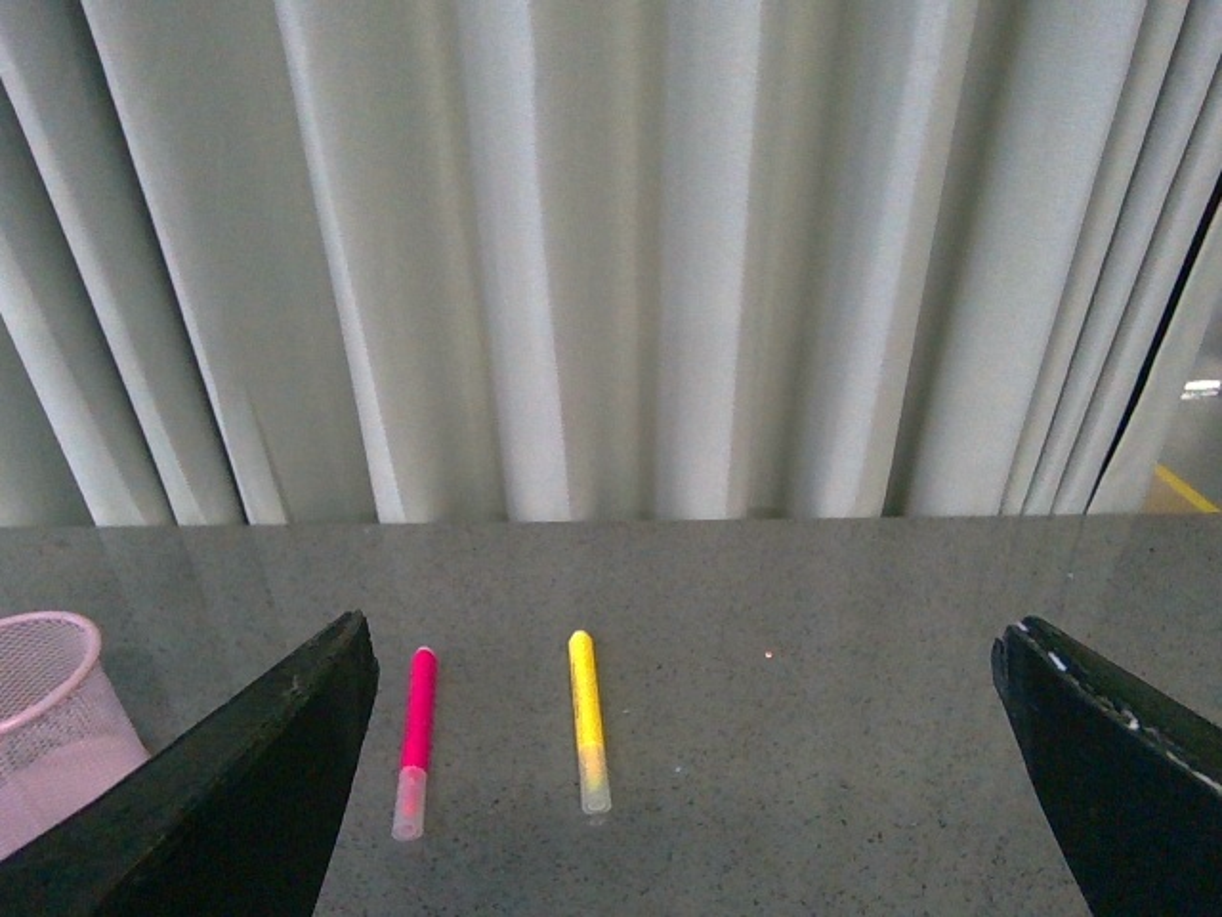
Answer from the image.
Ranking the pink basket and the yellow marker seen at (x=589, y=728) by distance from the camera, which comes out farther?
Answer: yellow marker
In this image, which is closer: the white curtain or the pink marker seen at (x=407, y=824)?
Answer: pink marker
